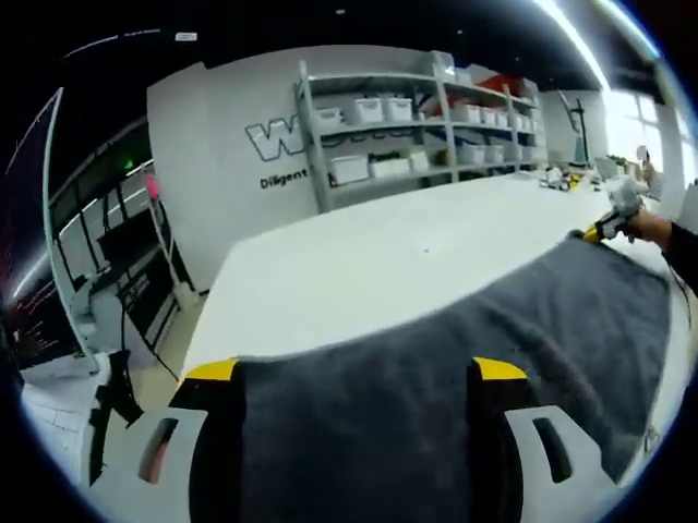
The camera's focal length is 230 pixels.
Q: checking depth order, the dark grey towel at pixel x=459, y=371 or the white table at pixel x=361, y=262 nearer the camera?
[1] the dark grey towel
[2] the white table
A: 1
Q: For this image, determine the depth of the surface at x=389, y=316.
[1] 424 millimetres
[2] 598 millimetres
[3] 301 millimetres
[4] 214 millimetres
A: 3
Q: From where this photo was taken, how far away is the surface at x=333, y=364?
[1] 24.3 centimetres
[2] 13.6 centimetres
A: 1
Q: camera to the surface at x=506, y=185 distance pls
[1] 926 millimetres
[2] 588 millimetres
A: 1
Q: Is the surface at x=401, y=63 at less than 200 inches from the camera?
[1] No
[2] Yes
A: 2
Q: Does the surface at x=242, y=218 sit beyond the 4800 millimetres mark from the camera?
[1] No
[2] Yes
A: 1
